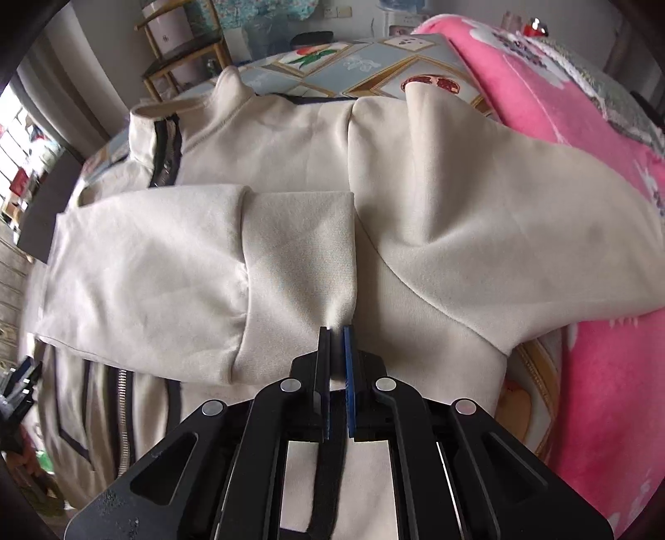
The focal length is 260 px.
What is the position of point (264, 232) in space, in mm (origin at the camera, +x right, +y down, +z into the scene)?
(-37, -20, 122)

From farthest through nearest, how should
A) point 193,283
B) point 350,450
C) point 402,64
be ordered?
point 402,64, point 193,283, point 350,450

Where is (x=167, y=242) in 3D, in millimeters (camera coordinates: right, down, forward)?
(-104, -18, 129)

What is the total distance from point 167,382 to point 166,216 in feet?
0.336

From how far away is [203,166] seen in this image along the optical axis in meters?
0.166

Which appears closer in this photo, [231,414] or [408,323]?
[231,414]

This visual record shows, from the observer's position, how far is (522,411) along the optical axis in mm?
103

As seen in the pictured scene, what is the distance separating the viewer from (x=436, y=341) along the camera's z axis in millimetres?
114

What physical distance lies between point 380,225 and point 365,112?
0.104m

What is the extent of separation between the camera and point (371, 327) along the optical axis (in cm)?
12.0

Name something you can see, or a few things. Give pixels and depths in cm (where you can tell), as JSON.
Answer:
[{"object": "pink blanket", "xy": [603, 143]}, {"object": "folded sleeve", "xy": [158, 270], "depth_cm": 12.7}, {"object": "jacket", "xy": [266, 145], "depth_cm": 16.9}]

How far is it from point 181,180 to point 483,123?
23.6 cm

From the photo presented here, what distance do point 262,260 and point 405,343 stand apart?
3.10 inches

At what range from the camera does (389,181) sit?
142mm

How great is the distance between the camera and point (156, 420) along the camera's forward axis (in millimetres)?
111

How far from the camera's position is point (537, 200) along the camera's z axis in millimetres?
128

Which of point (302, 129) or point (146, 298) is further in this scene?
point (302, 129)

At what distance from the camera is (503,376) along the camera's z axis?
0.103 metres
